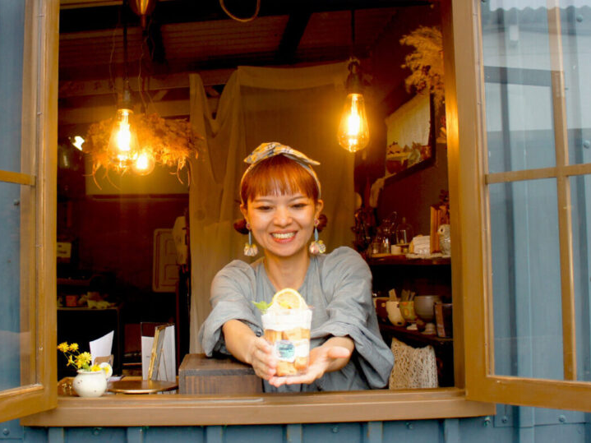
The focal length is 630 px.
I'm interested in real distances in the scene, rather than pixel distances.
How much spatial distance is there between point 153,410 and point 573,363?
1.42 m

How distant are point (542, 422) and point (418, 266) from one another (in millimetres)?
2295

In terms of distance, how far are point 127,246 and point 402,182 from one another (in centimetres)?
556

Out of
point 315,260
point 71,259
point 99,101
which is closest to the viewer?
point 315,260

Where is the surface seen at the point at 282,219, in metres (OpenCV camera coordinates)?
(-0.06, -0.01, 2.78)

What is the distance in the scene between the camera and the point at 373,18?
548 cm

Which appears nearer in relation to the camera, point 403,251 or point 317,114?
point 403,251

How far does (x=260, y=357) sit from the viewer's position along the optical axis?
6.95 feet

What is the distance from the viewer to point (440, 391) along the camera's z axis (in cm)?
231

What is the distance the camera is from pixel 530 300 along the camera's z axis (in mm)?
2164

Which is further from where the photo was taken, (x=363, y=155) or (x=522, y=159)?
(x=363, y=155)

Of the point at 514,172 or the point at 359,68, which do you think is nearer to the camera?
the point at 514,172

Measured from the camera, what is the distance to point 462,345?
2.32 metres

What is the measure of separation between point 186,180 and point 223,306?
21.4 feet

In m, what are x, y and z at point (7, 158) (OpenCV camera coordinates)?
(-0.95, -0.21, 2.06)

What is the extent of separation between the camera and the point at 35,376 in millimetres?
2105

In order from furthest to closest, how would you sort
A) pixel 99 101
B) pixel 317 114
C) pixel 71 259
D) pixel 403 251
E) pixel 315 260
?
1. pixel 71 259
2. pixel 99 101
3. pixel 317 114
4. pixel 403 251
5. pixel 315 260

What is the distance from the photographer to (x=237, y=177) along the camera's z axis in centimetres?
517

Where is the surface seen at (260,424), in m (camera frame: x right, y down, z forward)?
(-0.13, 0.72, 2.23)

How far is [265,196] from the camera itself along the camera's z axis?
281cm

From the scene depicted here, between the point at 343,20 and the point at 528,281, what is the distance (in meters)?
3.84

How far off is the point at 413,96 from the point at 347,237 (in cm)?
130

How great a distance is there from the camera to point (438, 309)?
11.3 ft
